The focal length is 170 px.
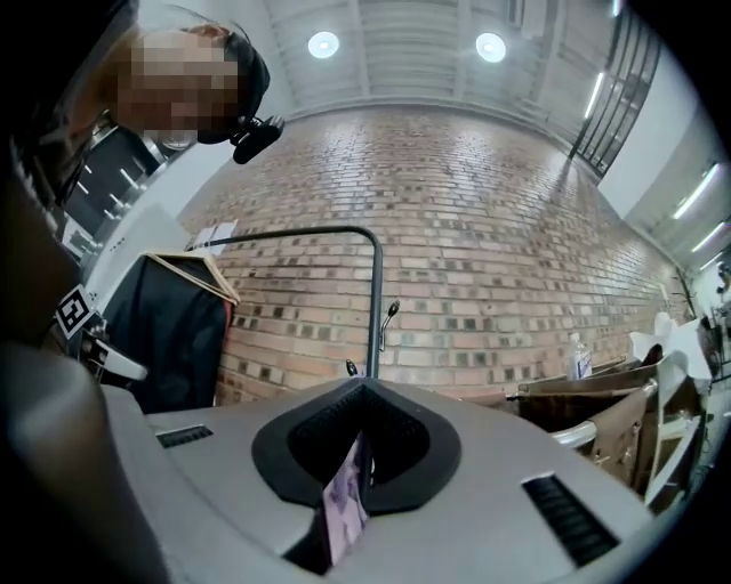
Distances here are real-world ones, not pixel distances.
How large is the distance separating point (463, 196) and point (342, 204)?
768 mm

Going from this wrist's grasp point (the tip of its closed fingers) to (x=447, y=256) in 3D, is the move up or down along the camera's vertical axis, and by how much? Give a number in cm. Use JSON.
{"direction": "up", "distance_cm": 21.7}

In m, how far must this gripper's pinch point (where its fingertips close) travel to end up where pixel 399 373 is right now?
0.514

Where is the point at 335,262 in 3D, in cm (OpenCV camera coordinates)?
(-13.8, -13.3, 78.1)

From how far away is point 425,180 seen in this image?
3.369ft

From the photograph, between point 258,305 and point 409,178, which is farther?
point 409,178

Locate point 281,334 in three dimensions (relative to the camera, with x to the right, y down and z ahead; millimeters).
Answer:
(-342, 177, 655)

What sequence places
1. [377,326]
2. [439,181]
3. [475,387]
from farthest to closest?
1. [439,181]
2. [475,387]
3. [377,326]

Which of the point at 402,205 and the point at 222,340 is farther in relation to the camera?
the point at 402,205

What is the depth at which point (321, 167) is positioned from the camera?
4.113ft

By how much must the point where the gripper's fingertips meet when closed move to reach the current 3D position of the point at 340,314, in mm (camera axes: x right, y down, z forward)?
(-88, 36, 562)

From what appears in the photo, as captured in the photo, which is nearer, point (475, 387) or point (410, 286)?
point (475, 387)

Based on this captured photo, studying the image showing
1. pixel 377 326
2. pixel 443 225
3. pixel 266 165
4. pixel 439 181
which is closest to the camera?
pixel 377 326

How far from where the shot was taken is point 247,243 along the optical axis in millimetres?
928

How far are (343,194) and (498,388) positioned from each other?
127.6 cm

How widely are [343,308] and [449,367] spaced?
0.452 metres

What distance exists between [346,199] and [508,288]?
100.7cm

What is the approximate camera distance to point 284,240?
89.0cm

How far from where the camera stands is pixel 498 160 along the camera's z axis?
1.187 meters

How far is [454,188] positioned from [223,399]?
1.719 metres

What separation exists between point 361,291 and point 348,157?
1314 mm

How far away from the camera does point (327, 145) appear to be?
4.955ft

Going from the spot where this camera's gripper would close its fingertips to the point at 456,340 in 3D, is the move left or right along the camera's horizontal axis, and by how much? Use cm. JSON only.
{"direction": "right", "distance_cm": 34.1}

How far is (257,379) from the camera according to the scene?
58.1 centimetres

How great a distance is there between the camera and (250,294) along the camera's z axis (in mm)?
759

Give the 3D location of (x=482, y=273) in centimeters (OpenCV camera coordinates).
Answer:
(52.9, -8.3, 69.0)

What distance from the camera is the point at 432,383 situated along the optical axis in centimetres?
52.3
